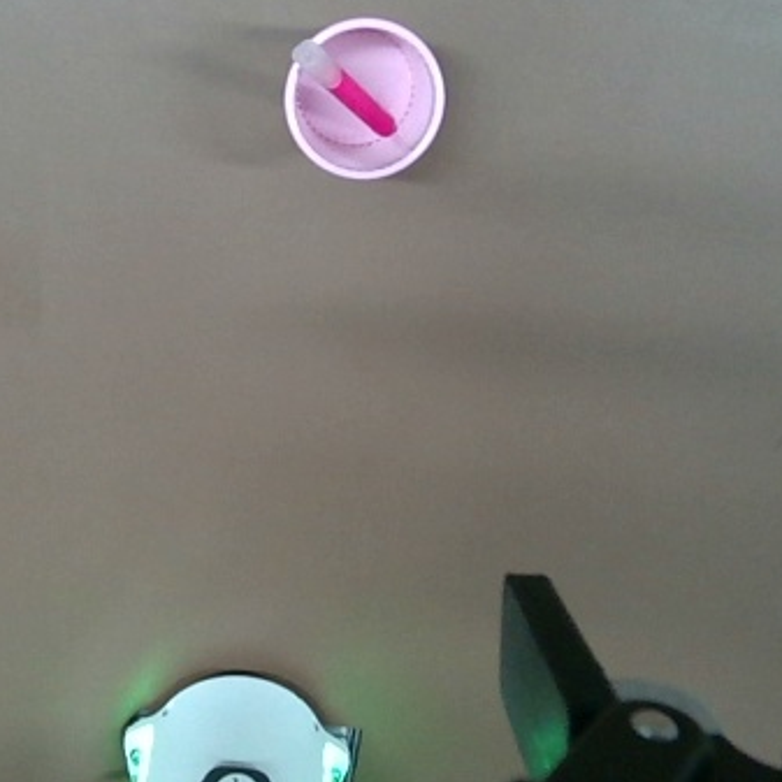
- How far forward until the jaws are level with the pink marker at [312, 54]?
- About 0.338 metres.
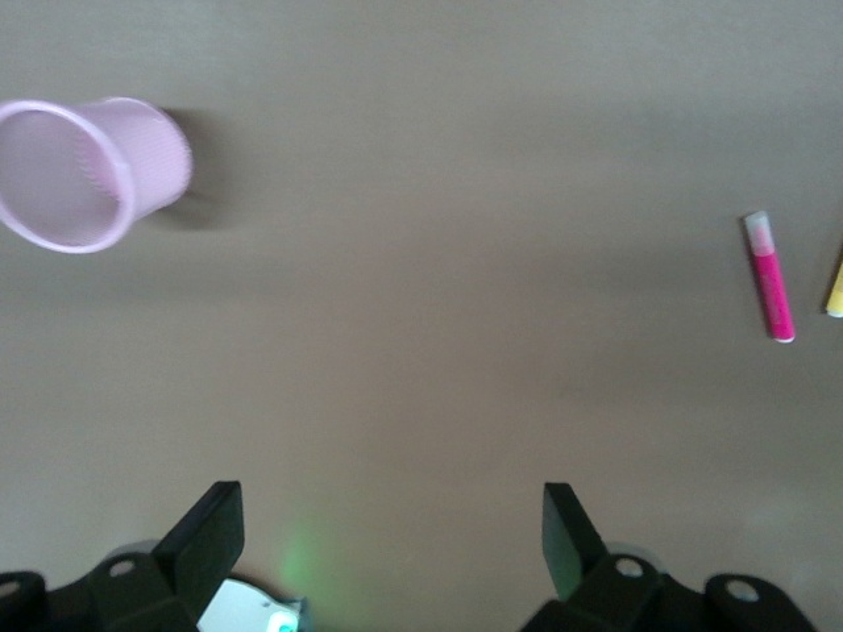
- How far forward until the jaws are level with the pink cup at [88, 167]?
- About 0.229 metres.
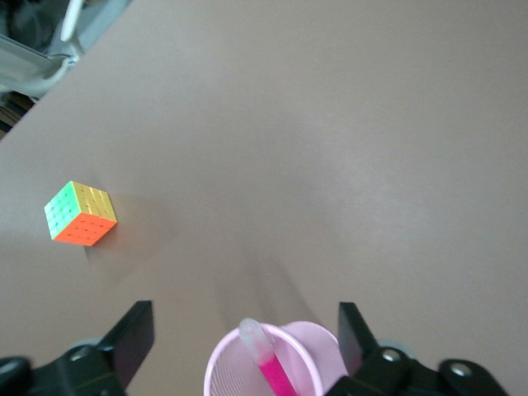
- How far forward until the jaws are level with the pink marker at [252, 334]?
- About 0.051 metres.
